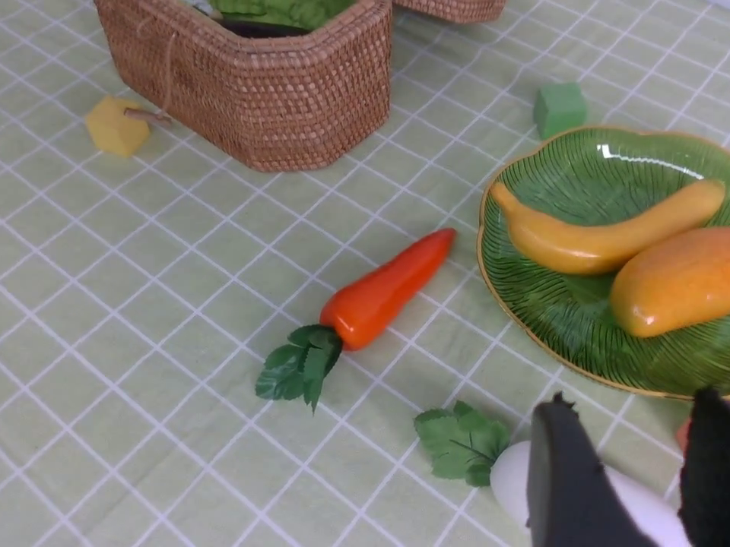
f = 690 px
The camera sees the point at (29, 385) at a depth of 490 millimeters.
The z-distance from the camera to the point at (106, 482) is 447 millimeters.
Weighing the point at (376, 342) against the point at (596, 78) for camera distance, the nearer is the point at (376, 342).
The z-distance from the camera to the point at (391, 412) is 474 millimeters.
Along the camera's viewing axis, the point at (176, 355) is 503 millimeters out.
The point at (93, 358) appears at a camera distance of 503 millimeters.
